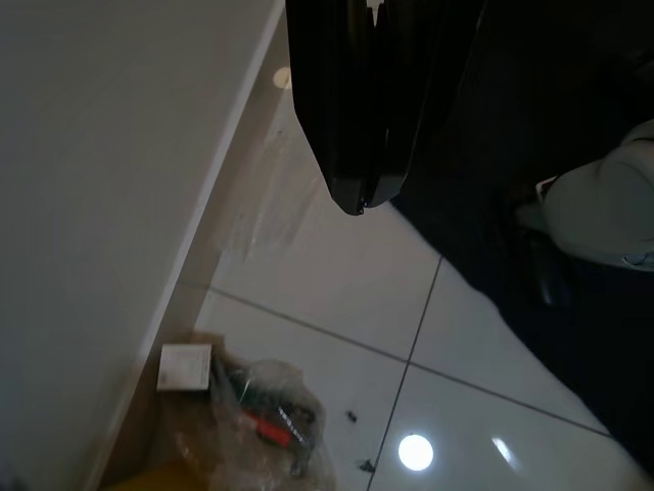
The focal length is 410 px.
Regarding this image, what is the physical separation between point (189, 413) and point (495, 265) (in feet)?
1.733

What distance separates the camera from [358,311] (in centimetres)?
67.2

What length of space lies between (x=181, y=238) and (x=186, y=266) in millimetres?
48

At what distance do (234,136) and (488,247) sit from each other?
17.76 inches

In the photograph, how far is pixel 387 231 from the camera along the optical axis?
684 millimetres

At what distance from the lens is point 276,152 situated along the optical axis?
29.27 inches

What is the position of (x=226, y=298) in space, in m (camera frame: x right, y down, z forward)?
(-0.185, 0.083, 0.722)

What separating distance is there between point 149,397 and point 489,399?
54.3 cm

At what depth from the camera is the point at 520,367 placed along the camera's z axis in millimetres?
604

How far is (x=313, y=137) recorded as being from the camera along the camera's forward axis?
76 millimetres

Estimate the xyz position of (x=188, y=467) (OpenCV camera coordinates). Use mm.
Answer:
(-205, 316, 578)

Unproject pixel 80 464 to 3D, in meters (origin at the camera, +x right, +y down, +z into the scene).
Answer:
(-0.359, 0.307, 0.568)

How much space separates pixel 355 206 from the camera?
93 mm

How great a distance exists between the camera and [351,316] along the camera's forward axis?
673mm

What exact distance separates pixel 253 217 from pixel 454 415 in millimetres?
470

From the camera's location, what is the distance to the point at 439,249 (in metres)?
0.654

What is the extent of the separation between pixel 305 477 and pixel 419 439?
0.188 m

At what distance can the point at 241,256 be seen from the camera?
0.728 m
